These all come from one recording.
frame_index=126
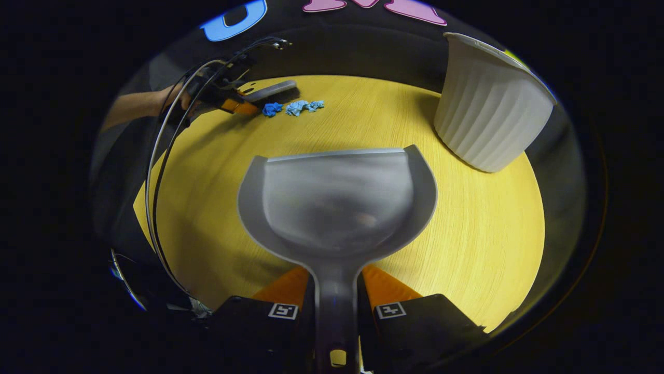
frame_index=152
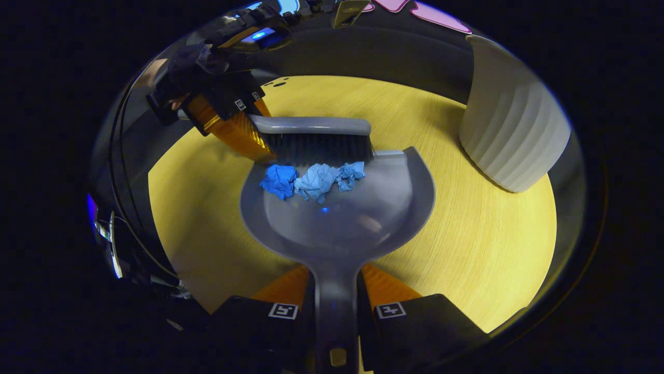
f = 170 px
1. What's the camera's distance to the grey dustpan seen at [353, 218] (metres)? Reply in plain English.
Close to 0.164 meters.
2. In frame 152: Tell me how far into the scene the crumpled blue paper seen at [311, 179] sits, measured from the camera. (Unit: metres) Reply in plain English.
I'd estimate 0.181 meters.
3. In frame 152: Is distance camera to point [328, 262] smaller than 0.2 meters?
yes
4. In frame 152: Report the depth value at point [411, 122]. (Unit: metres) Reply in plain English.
Looks like 0.268 meters.
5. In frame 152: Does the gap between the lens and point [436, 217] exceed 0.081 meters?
yes
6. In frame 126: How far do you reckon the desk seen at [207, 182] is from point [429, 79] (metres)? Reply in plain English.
I get 0.644 meters.
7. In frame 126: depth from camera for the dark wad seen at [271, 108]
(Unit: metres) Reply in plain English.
Close to 0.310 meters.
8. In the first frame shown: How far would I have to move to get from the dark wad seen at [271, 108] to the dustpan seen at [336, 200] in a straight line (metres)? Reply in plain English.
0.294 meters or so.
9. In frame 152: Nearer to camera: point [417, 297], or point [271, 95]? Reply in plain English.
point [417, 297]
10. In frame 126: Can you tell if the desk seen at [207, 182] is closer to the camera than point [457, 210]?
no
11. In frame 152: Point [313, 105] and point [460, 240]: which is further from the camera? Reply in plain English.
Point [313, 105].
